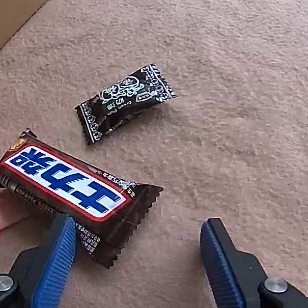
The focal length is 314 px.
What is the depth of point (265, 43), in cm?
17.0
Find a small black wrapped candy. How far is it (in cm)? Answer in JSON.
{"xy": [128, 107], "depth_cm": 15.4}
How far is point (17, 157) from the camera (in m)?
0.138
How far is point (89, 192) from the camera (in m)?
0.127
